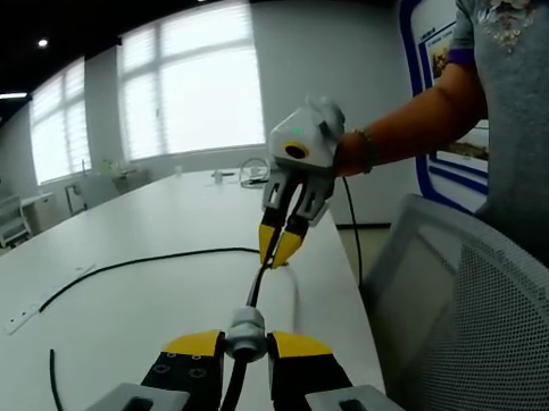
Prompt: What distance separates pixel [430, 158] from the camera? Round it. Tell me briefly.
Response: Close to 1.9 meters.

Prompt: From the camera's point of view, how much farther is pixel [76, 179] than pixel [440, 178]? Round it. Tell me briefly.
Response: Around 1.1 meters deeper.

Prompt: how about pixel [401, 177], is it farther than 1.5 meters from the camera
Response: Yes.

Prompt: In this image, which is closer: pixel [333, 160] or pixel [392, 95]? Tell me briefly.
Response: Going with pixel [333, 160].

Prompt: Can you tell how far pixel [227, 191] is from the camera? Round it. Tell me briefly.
Response: 1.2 meters, roughly.

Prompt: Between pixel [401, 177] and pixel [76, 179], how far is it? Round it. Answer in a sentence.
Response: It comes to 4.6 meters.

Prompt: Find the real distance, not the image one, between pixel [227, 191] and pixel [333, 160]. Round it. Tell me briefly.
Response: roughly 0.9 meters

Prompt: Tell me the distance between pixel [392, 95] and pixel [430, 158]. Round it. Tell me briefly.
Response: Straight line: 0.8 meters.

